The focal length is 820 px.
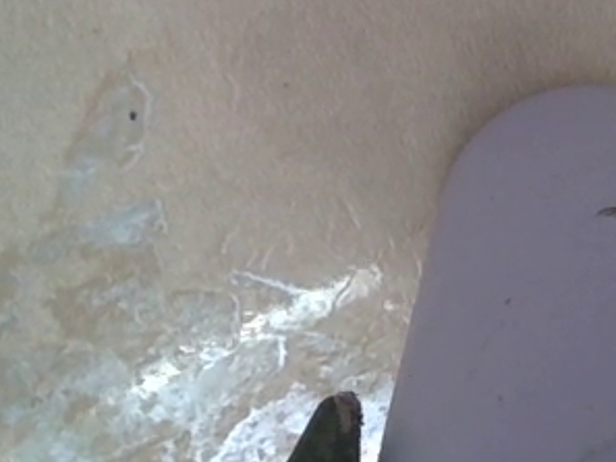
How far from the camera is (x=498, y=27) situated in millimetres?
166

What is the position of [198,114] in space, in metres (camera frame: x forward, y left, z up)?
(0.176, 0.023, 0.025)

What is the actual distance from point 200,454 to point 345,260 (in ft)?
0.20

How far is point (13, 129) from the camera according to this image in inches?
7.08

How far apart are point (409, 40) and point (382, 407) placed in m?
0.09

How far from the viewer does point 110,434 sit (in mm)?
204

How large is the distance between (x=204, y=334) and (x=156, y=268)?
0.02 meters

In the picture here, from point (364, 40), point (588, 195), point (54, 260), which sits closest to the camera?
point (588, 195)

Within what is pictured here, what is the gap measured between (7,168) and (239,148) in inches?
2.01

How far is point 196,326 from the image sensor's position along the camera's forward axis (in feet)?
0.63

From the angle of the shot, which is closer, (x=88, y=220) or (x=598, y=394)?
(x=598, y=394)

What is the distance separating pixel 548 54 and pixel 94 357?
0.12 meters

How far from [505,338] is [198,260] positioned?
11.7 cm

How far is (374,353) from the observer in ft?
0.63

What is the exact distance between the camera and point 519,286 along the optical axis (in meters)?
0.09

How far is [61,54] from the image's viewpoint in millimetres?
174

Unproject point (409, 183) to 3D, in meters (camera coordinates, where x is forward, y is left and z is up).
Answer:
(0.178, -0.022, 0.011)

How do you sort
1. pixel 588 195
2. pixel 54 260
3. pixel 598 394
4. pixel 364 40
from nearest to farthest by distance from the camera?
1. pixel 598 394
2. pixel 588 195
3. pixel 364 40
4. pixel 54 260

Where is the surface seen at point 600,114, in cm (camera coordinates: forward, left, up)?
(14.0, -5.2, 2.1)

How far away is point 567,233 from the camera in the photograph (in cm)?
9.1

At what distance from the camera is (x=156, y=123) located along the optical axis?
0.18 metres

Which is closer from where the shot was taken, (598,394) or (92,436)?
(598,394)

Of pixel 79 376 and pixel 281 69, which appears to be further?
pixel 79 376
